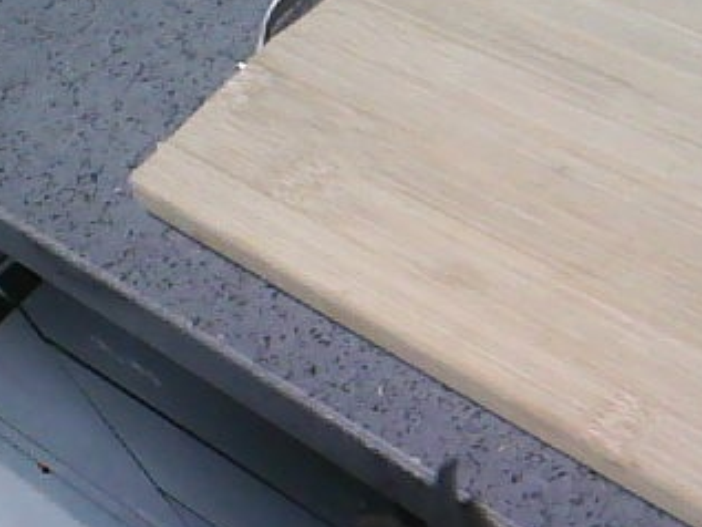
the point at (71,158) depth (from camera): 407 mm
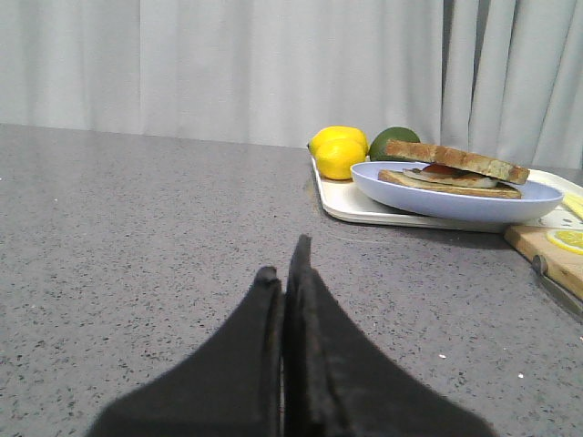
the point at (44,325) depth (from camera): 265 mm
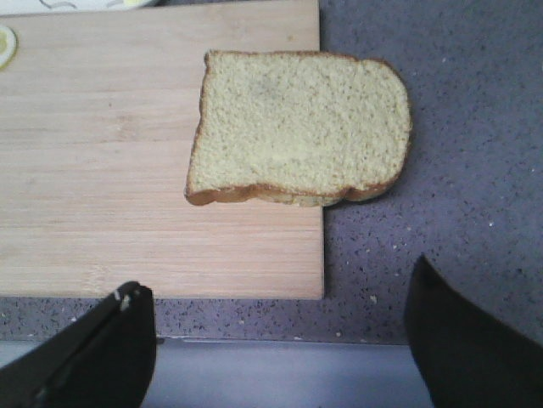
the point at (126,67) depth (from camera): 329 mm
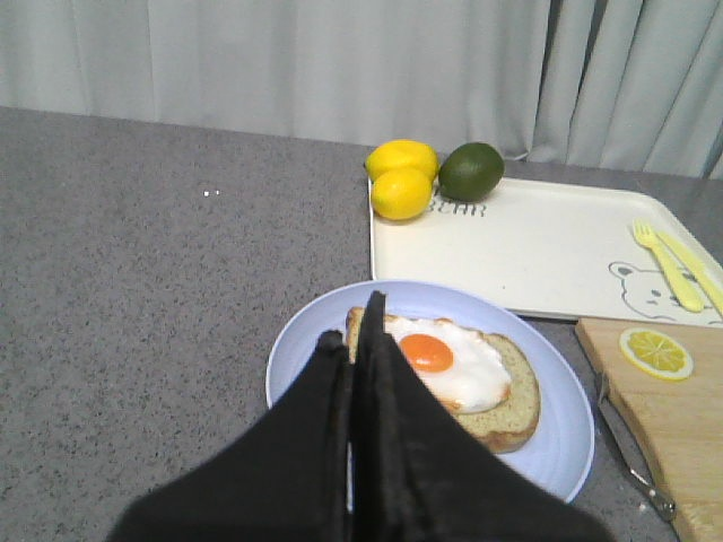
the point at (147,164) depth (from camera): 660 mm
